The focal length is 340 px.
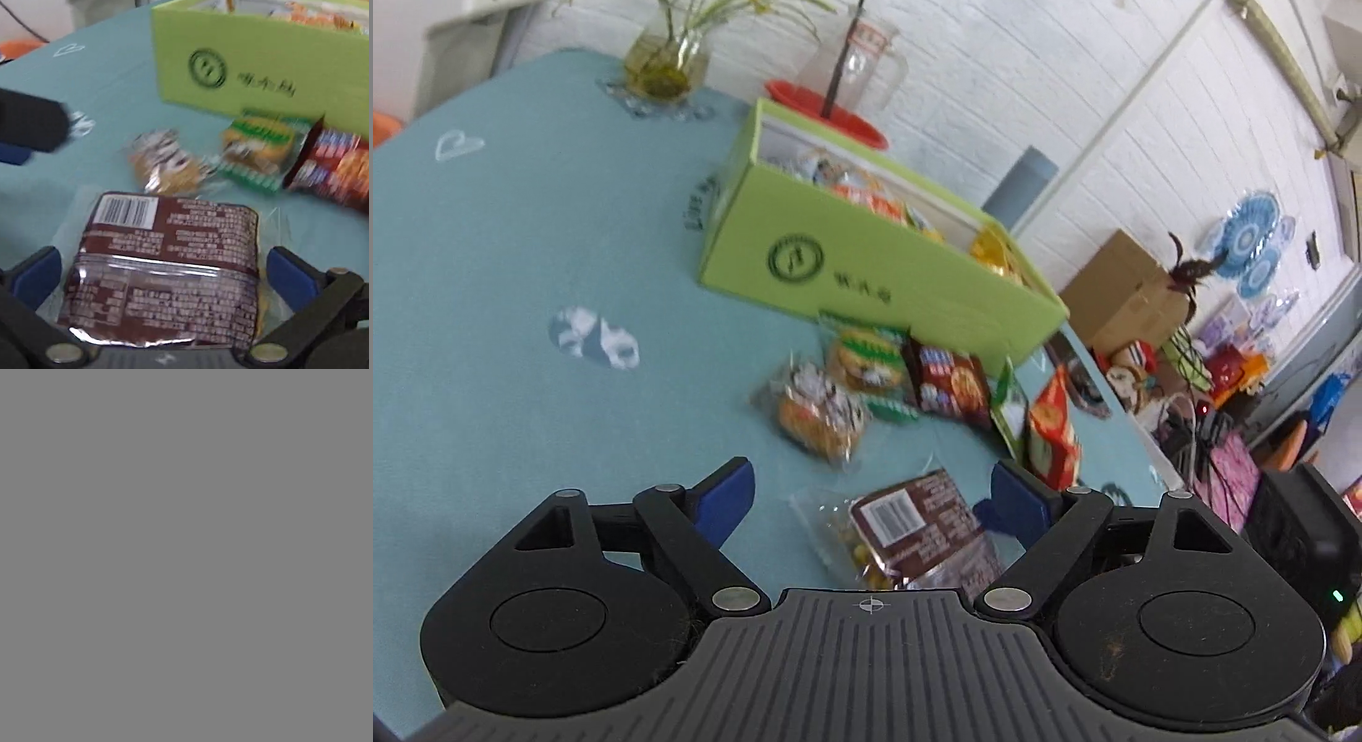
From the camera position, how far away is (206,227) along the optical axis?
0.14 metres

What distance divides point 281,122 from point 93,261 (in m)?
0.17

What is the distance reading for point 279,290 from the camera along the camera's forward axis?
125 millimetres

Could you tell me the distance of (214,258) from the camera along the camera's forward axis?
13.0 cm

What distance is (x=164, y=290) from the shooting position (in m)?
0.12

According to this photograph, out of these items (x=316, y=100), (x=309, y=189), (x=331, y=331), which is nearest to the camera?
(x=331, y=331)

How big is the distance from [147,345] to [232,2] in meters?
0.38

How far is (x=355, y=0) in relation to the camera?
0.30 m

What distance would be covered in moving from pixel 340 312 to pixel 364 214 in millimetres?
147

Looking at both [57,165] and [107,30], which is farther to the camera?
[107,30]

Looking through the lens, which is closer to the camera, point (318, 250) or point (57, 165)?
point (318, 250)

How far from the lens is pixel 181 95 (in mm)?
304

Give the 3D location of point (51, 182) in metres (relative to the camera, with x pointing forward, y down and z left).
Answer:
(0.243, -0.001, 0.097)

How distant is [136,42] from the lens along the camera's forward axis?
464 millimetres

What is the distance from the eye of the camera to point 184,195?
210 mm

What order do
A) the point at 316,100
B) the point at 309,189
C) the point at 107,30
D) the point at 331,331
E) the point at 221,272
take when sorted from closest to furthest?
the point at 331,331 → the point at 221,272 → the point at 309,189 → the point at 316,100 → the point at 107,30

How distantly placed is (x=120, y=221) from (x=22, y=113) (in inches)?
2.31

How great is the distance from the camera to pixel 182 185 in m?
0.21

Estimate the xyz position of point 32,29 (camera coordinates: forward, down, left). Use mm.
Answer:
(751, -386, 378)

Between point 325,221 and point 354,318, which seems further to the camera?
point 325,221

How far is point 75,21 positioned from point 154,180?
2.069ft

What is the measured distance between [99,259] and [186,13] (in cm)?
20.5

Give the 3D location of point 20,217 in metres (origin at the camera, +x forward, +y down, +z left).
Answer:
(0.218, 0.023, 0.111)
